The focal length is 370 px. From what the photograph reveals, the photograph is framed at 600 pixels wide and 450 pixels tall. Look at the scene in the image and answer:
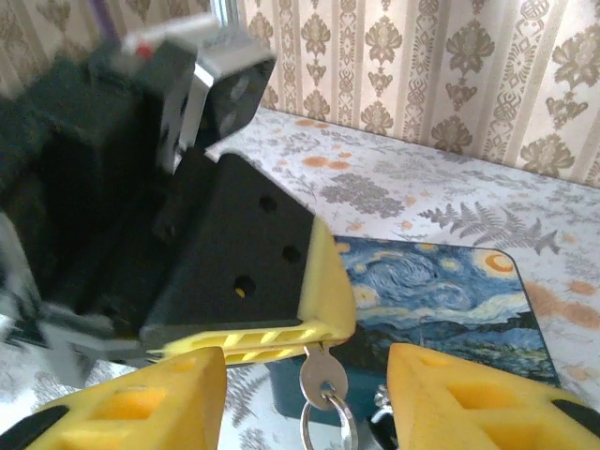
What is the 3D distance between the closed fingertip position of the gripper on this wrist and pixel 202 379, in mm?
28

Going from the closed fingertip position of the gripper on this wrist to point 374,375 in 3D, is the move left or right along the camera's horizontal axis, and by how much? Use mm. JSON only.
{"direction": "right", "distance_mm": 40}

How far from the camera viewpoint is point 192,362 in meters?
0.081

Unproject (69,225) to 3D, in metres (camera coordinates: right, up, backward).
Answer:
(-0.052, 0.000, -0.080)

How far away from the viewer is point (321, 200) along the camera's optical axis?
0.507 m

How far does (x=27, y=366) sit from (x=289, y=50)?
26.44 inches

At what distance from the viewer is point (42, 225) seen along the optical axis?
6.9cm

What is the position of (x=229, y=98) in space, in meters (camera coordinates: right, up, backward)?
(-0.030, 0.051, -0.148)

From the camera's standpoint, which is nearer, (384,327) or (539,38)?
(384,327)

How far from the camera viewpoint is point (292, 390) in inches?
9.44

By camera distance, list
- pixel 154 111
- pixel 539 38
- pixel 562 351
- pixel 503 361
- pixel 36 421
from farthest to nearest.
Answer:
pixel 539 38
pixel 562 351
pixel 503 361
pixel 154 111
pixel 36 421

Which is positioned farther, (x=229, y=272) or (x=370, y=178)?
(x=370, y=178)

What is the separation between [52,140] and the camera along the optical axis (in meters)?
0.066

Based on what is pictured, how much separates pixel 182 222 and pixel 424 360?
0.069 meters

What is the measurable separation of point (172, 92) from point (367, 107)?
646 millimetres

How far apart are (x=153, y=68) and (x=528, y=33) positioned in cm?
55.9

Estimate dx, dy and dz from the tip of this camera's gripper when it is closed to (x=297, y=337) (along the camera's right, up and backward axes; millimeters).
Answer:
(-3, 3, -12)

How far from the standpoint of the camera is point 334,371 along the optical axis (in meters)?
0.116

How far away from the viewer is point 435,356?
0.268 feet

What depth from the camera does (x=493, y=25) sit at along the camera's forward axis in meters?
0.498

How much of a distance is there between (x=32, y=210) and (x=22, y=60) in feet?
2.163

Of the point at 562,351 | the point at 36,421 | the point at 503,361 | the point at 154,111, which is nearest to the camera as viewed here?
the point at 36,421

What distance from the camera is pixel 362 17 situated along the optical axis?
61.0 centimetres

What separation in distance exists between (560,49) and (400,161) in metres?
0.247

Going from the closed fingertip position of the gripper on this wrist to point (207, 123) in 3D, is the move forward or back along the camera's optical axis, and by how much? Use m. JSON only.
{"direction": "forward", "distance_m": 0.058}

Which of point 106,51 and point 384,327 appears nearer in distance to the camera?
point 106,51

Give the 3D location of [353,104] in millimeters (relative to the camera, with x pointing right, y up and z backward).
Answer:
(98, 230, -700)
